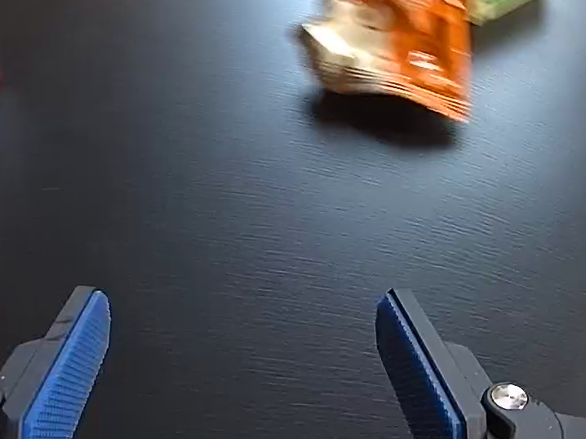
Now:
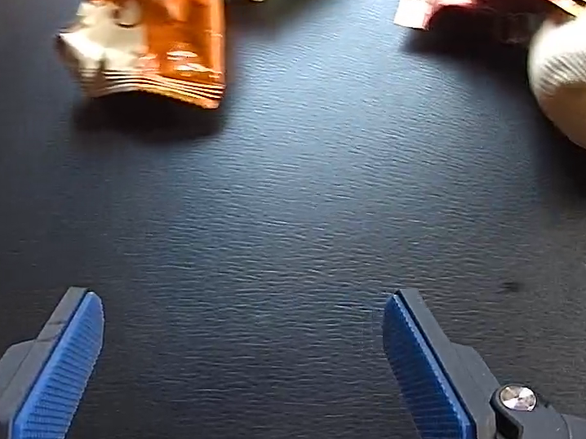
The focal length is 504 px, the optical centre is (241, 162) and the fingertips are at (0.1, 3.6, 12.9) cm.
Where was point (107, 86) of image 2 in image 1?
[351, 84]
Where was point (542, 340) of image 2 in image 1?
out of view
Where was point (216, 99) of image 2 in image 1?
[463, 114]
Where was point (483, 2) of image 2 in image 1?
out of view
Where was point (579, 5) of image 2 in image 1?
out of view
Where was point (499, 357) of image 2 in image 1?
out of view
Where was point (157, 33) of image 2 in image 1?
[405, 41]
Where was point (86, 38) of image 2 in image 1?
[334, 34]
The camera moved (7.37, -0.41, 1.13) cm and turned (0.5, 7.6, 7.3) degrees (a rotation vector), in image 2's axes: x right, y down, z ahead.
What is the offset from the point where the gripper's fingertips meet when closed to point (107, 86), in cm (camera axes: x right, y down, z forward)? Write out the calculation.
Match in image 1: (351, 84)
Lens distortion: small
With the camera's turn undone = (351, 84) rotated by (-0.5, -7.6, -7.3) degrees = (272, 81)
Disparity in x = 272 - 107 = 165 px
Pixels from centre = 272 - 241 = 31 px
Depth = (focal length × move right - pixels from centre × move ahead) / disparity = (504 × 7.37 - 31 × 1.13) / 165 = (3714.48 - 35.03) / 165 = 3679.45 / 165 = 22.3 cm
Right of the camera ≈ -6.1 cm
Down from the camera ≈ -3.4 cm
From the fingertips = (right, down, depth) - fingertips = (-6.1, -3.4, 22.3) - (0.1, 3.6, 12.9) = (-6.2, -7.0, 9.4) cm
If I closed now, would that point be between the fingertips? no
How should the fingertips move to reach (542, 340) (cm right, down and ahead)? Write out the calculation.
Match in image 1: out of view, so can't triangulate
Estimated depth ≈ 12.5 cm
Right of the camera ≈ 9.1 cm
Down from the camera ≈ 5.4 cm
From the fingertips = (right, down, depth) - fingertips = (9.1, 5.4, 12.5) - (0.1, 3.6, 12.9) = (9.0, 1.8, -0.4) cm
If I closed now, would that point be between the fingertips? no
